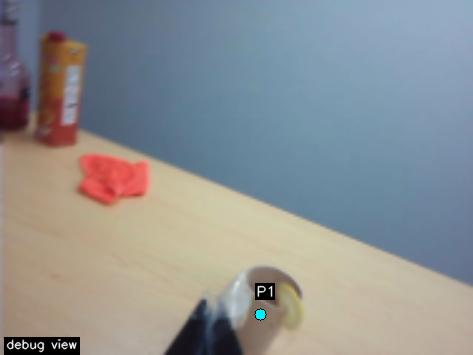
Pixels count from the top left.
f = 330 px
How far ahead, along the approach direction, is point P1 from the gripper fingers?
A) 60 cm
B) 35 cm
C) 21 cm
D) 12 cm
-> C)
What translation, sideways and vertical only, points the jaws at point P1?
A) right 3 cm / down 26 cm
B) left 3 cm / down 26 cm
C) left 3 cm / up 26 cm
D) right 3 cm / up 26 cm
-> A)
